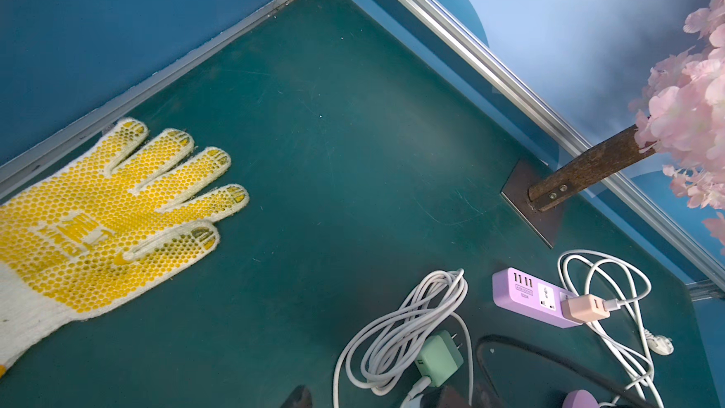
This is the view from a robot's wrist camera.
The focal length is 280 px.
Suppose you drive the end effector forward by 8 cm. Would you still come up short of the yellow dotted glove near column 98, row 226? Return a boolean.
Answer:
true
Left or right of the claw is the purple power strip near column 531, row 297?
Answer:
right
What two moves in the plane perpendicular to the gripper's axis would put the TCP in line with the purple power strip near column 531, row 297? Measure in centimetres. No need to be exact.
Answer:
right 20 cm and down 17 cm
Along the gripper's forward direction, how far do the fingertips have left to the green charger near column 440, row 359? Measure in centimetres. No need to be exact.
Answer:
14 cm
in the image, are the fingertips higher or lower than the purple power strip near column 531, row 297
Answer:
lower
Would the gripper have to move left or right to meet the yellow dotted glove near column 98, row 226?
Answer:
left
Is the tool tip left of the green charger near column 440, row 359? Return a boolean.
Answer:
true
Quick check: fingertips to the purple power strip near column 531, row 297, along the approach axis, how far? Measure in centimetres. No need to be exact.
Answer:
25 cm
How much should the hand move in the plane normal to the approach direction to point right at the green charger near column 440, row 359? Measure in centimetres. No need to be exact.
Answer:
right 5 cm and down 16 cm
